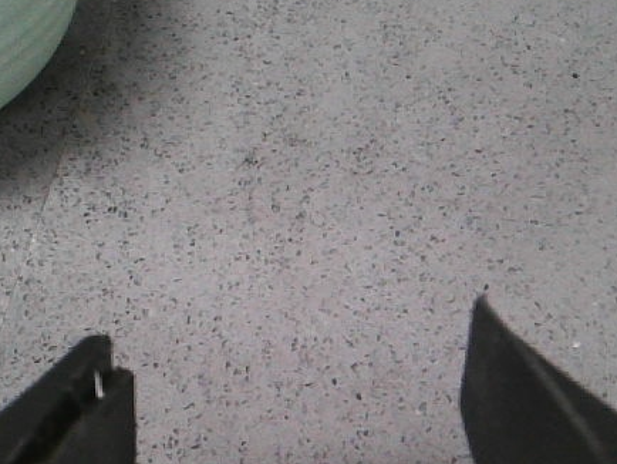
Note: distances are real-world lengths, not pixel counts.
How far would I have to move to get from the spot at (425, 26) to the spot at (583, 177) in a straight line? 110mm.
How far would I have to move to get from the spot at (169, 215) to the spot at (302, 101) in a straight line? 86mm.
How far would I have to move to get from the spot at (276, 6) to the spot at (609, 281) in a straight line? 206mm.
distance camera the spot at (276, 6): 359mm.
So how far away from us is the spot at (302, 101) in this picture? 329mm.
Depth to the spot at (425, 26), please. 359mm.
